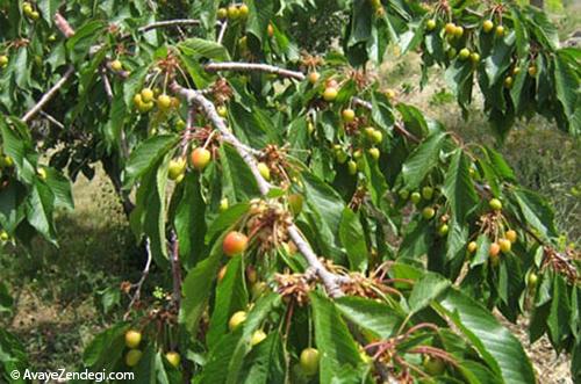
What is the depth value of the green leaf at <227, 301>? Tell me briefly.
The camera sees the green leaf at <227, 301> at a depth of 900 mm.
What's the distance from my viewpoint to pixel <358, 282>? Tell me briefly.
Pixel <358, 282> lies at roughly 877 mm from the camera.
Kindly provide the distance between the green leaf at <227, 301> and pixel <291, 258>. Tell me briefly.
The direct distance between the green leaf at <227, 301> and pixel <291, 258> works out to 64 mm.
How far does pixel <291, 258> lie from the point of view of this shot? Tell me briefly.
From the lens, pixel <291, 258> is about 905 mm away.
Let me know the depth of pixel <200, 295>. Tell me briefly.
Measured from the camera, pixel <200, 295> is 947 mm away.
